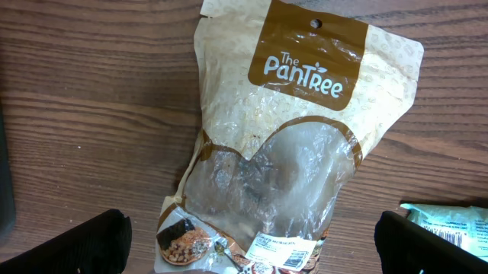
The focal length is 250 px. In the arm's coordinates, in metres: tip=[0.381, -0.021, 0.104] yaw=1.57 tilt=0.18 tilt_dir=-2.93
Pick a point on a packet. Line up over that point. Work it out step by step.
Packet: at (309, 74)
Where the gripper would land: (249, 156)
Gap right in the picture ≈ 0.038 m
Gap up in the picture ≈ 0.055 m
Picture right, in the arm's axes = (cos(yaw), sin(yaw)) = (cos(1.57), sin(1.57)) = (0.001, 1.000)
Picture up, in the arm's axes = (-sin(yaw), cos(yaw)) = (-1.000, 0.001)
Move = gap right × picture right + gap up × picture up = 0.038 × (0.001, 1.000) + 0.055 × (-1.000, 0.001) = (-0.055, 0.038) m
Target = tip + move = (0.381, -0.021) + (-0.055, 0.038) = (0.326, 0.017) m
Length of the move = √((-0.055)² + 0.038²) = 0.067 m
Lined up to begin with (within 0.02 m)? 0.067 ≥ 0.02, so no
